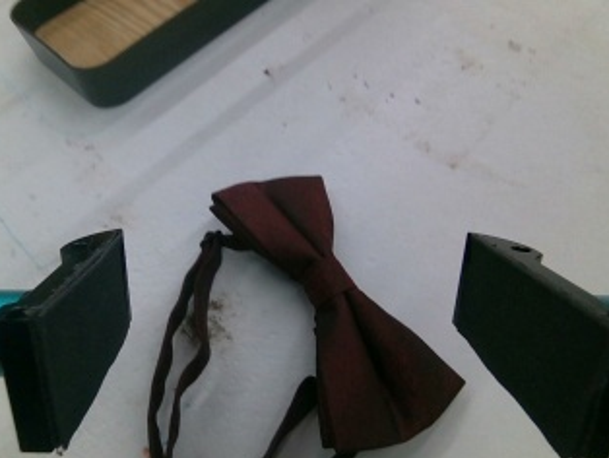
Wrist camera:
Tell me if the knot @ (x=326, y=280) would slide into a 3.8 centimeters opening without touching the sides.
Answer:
Yep.
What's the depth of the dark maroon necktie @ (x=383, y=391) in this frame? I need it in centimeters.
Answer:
14.9 centimeters.
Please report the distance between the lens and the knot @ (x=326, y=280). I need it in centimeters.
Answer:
16.5 centimeters.
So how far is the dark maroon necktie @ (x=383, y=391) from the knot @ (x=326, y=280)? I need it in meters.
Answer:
0.044 meters.
